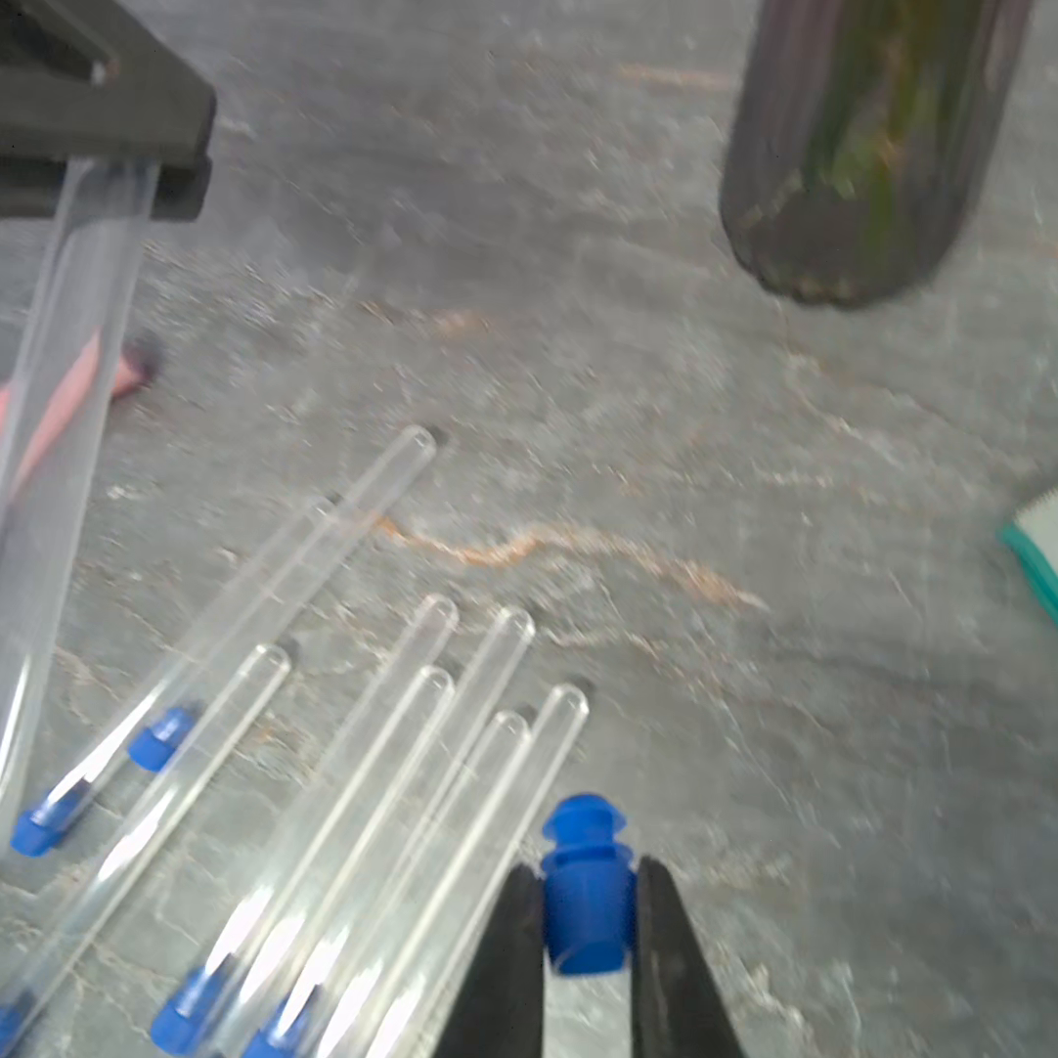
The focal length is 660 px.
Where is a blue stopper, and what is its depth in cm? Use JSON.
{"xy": [589, 891], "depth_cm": 8.6}
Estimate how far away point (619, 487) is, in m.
0.270
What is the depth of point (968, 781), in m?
0.218
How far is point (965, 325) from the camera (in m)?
0.276
